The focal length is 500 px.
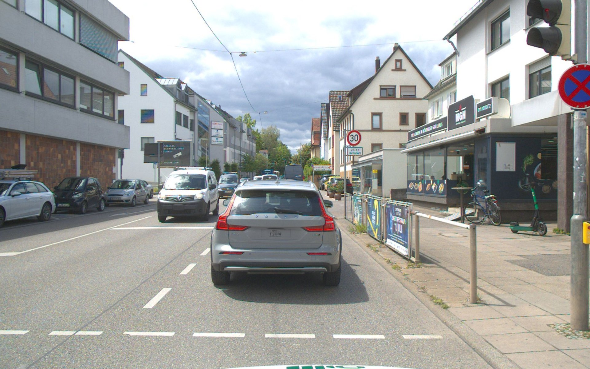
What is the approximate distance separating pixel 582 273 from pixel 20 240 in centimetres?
1253

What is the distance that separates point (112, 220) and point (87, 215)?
10.9 ft

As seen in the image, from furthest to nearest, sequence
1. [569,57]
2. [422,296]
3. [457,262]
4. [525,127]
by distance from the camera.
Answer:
1. [569,57]
2. [525,127]
3. [457,262]
4. [422,296]

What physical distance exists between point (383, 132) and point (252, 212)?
139 ft

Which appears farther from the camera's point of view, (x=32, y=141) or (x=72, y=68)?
(x=72, y=68)

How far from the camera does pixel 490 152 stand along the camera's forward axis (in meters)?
15.8

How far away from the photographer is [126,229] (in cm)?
1485

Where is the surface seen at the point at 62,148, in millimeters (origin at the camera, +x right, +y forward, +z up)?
(-12928, 26991, 1688)

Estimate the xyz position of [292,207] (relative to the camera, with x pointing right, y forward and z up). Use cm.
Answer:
(-13, 795, -39)

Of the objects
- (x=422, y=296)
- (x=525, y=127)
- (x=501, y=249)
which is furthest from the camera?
(x=525, y=127)

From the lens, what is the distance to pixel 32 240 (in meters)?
12.7

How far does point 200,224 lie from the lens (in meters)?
16.5

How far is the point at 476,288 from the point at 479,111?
11322mm

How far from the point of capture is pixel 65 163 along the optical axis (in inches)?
1079

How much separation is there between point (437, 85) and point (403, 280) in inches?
1432

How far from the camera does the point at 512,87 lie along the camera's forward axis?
2068 cm

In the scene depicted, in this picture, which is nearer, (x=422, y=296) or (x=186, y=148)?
(x=422, y=296)

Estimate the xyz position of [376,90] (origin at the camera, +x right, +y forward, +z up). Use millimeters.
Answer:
(7404, 48097, 8402)

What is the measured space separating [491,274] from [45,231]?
42.9ft

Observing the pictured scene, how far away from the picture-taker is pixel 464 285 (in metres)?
6.88

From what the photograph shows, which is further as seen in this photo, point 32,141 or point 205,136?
point 205,136

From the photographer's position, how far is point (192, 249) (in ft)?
34.4

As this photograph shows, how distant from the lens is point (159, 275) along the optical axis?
7.76 metres
